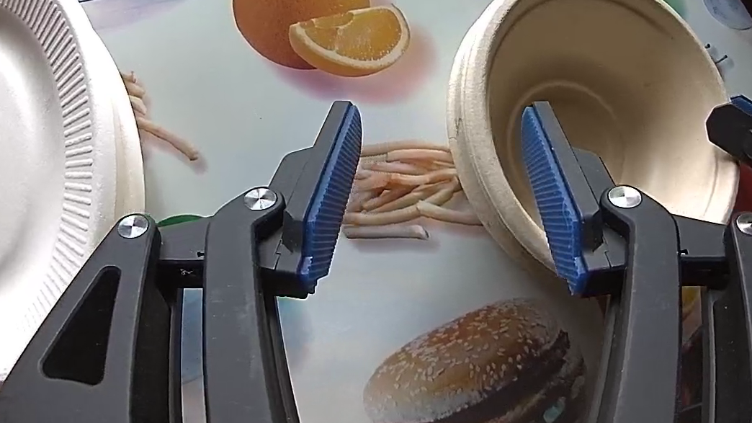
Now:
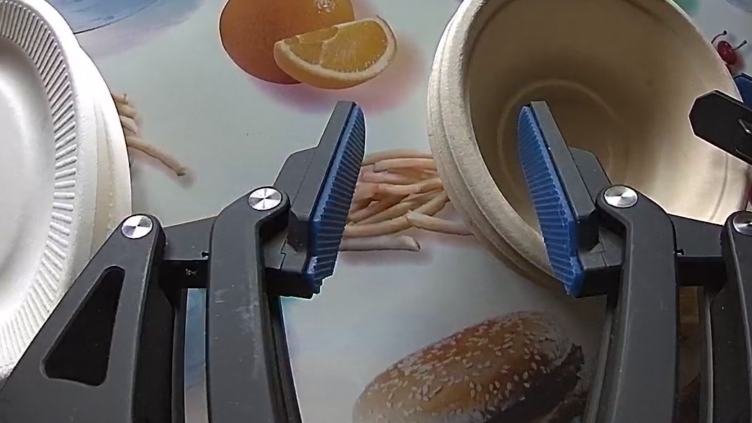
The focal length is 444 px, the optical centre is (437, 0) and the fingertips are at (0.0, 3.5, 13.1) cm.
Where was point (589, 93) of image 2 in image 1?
[593, 95]
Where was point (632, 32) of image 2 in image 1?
[638, 42]
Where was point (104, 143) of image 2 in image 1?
[114, 126]
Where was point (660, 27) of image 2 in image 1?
[665, 39]
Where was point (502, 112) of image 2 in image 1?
[512, 110]
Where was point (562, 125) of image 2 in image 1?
[565, 126]
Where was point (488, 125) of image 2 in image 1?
[500, 123]
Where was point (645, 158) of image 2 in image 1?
[640, 158]
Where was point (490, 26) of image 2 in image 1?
[512, 30]
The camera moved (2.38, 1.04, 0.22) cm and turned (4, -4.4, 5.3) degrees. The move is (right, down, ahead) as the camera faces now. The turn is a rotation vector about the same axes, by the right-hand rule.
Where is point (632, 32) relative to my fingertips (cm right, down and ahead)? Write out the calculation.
Match in image 1: (638, 42)
Lens distortion: too large to triangulate
Depth ≈ 17.9 cm
Right of the camera ≈ 8.4 cm
Down from the camera ≈ 1.4 cm
Offset = (right, down, depth) - fingertips = (8.4, 1.4, 17.9) - (0.0, 3.5, 13.1) = (8.4, -2.1, 4.8) cm
Would the fingertips close on that exact spot? no
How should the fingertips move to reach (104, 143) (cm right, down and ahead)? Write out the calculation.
Match in image 1: (114, 126)
Lens distortion: too large to triangulate
Depth ≈ 11.6 cm
Right of the camera ≈ -11.6 cm
Down from the camera ≈ 5.0 cm
Offset = (right, down, depth) - fingertips = (-11.6, 5.0, 11.6) - (0.0, 3.5, 13.1) = (-11.6, 1.5, -1.5) cm
Would the fingertips close on that exact spot? no
